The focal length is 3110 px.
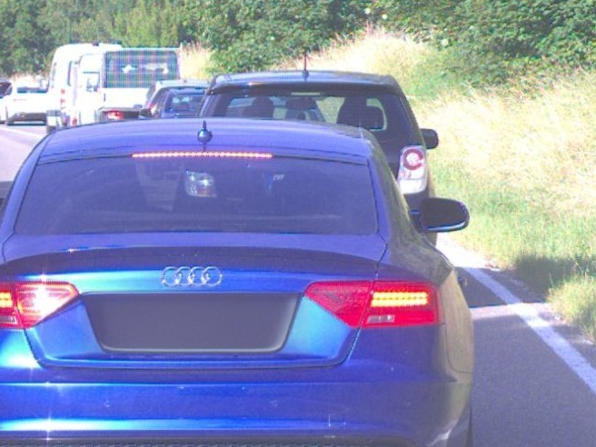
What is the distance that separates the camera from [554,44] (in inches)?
2372

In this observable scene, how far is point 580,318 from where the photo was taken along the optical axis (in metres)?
20.5

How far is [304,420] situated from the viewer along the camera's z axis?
9.41m

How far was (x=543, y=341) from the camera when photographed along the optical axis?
18541 mm

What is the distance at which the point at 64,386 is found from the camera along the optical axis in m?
9.47

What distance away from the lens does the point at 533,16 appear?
57.9m

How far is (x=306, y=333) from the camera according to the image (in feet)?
31.1

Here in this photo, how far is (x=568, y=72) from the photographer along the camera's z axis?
53.0 metres

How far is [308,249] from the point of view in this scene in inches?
378
